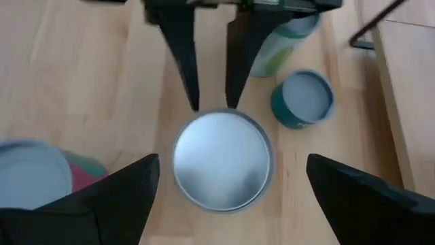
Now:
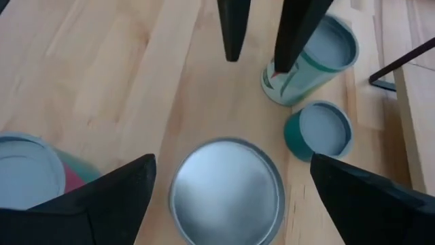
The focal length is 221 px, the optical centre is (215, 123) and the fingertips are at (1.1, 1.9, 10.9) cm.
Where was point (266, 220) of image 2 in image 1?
[259, 179]
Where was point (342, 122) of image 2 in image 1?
[324, 87]
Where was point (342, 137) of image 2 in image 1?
[325, 101]
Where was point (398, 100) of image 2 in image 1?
[377, 59]
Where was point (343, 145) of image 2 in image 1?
[326, 108]
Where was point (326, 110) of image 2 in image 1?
[308, 78]
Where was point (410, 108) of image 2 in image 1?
[388, 68]
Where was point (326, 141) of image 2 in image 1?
[310, 107]
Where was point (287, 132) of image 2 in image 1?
[274, 103]
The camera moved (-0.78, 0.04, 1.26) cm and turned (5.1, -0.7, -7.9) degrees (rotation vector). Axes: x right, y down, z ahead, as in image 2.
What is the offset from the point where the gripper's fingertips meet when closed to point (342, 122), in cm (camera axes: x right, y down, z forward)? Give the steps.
Match in image 1: (324, 87)
Lens distortion: small
Without the rotation = (324, 87) rotated by (-5.1, 0.7, 7.9) degrees = (329, 122)
Shift in x = 329 − 342 = -13 px
Pixels from centre = 329 − 215 = 114 px
Depth = (focal length × move right − pixels from centre × move ahead) / shift = (221 × (-0.78) − 114 × 1.26) / (-13) = (-172.38 − 143.64) / (-13) = -316.02 / (-13) = 24.3 cm
Right of the camera ≈ 14.1 cm
Down from the camera ≈ -0.2 cm
Offset = (right, down, depth) − fingertips = (14.1, -0.2, 24.3) − (1.1, 1.9, 10.9) = (13.0, -2.1, 13.4) cm
Between the fingers? no
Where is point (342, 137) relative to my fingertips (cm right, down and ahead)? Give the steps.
Match in image 1: (325, 101)
Lens distortion: small
Without the rotation = (325, 101) rotated by (-5.1, 0.7, 7.9) degrees = (329, 136)
Shift in x = 329 − 342 = -13 px
Pixels from centre = 329 − 215 = 114 px
Depth = (focal length × move right − pixels from centre × move ahead) / shift = (221 × (-0.78) − 114 × 1.26) / (-13) = (-172.38 − 143.64) / (-13) = -316.02 / (-13) = 24.3 cm
Right of the camera = (x − centre x) × depth / focal length = (342 − 215) × 24.3 / 221 = 14.0 cm
Down from the camera = (y − centre y) × depth / focal length = (137 − 123) × 24.3 / 221 = 1.5 cm
Offset = (right, down, depth) − fingertips = (14.0, 1.5, 24.3) − (1.1, 1.9, 10.9) = (12.9, -0.4, 13.4) cm
Between the fingers? no
